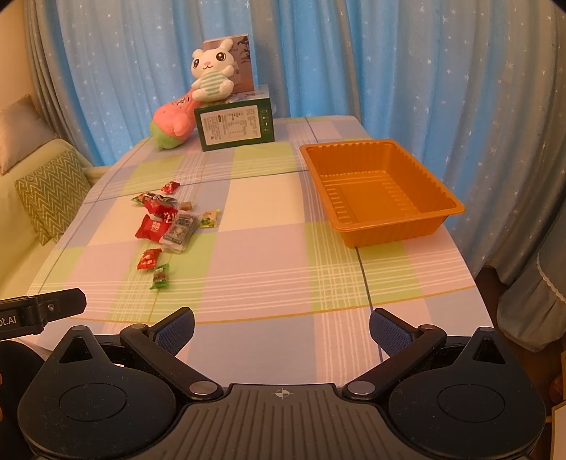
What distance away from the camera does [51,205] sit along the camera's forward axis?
0.968 m

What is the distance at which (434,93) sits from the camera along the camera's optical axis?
0.766 metres

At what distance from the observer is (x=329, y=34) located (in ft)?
2.456

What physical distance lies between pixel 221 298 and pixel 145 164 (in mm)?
562

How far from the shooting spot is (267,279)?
0.364m

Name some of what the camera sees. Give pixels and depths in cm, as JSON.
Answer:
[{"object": "empty orange tray", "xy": [391, 234], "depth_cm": 37.3}, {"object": "red packet", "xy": [152, 228], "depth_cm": 43.0}]

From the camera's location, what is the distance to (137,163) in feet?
2.371

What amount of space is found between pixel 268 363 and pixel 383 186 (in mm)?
409

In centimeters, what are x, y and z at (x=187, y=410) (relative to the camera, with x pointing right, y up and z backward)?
(-2.0, -3.8, -4.6)

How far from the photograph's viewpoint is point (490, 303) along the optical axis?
1.073 m

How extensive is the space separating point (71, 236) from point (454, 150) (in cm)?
130.3

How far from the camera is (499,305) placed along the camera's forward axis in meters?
1.038

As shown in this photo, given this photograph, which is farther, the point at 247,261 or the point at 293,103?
the point at 293,103

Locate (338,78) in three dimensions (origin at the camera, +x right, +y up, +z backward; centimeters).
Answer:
(19.7, 54.3, -84.7)

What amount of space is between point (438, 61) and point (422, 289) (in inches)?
32.96

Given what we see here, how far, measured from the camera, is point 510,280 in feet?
3.532

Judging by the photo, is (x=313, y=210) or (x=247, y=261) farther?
(x=313, y=210)

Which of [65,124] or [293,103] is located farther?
[65,124]
